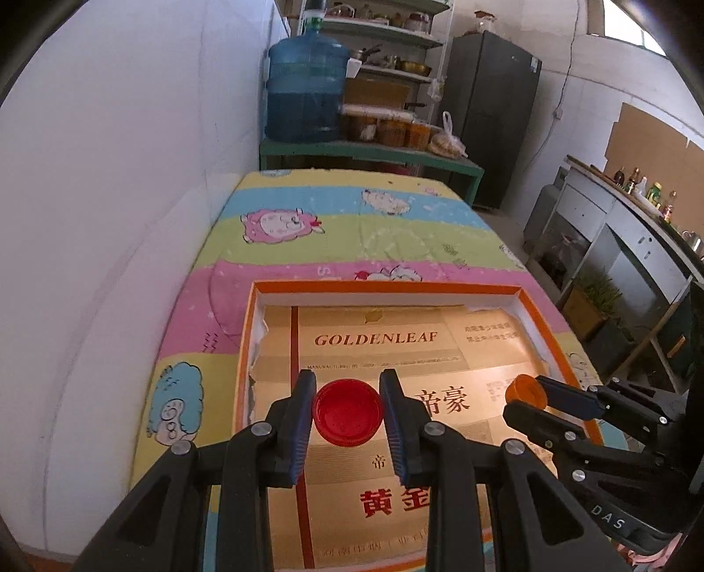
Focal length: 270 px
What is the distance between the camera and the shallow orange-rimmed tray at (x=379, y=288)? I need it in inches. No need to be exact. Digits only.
10
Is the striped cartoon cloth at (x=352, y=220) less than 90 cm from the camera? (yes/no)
yes
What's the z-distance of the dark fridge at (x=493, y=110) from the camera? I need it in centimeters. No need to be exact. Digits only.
133
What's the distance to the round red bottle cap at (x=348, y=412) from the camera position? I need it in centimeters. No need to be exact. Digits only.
11
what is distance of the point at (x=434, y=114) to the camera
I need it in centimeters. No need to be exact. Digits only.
153
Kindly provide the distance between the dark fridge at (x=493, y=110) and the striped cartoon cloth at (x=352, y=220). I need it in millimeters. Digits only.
1876
